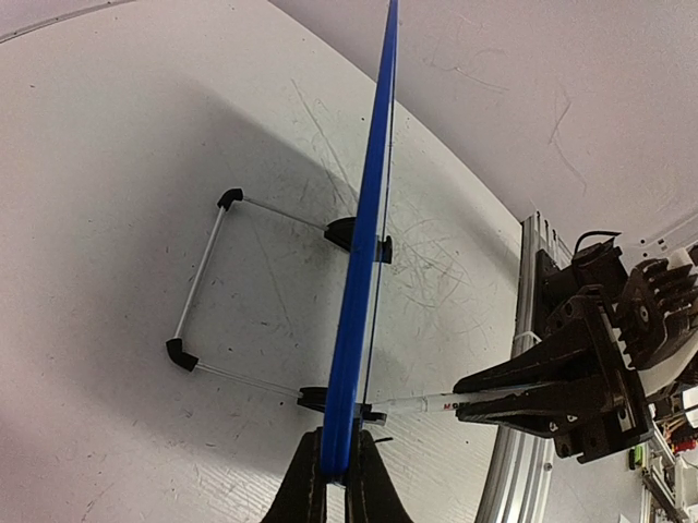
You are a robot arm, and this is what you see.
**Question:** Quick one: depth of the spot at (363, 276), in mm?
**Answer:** 88 mm

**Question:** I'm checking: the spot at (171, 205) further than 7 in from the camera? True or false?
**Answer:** true

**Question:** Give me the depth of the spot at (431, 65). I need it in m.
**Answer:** 0.566 m

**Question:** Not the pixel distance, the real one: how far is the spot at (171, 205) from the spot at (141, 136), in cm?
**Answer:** 8.1 cm

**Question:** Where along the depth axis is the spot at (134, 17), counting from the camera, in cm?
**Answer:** 36.6 cm

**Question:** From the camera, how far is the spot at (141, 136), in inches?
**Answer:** 11.6 in

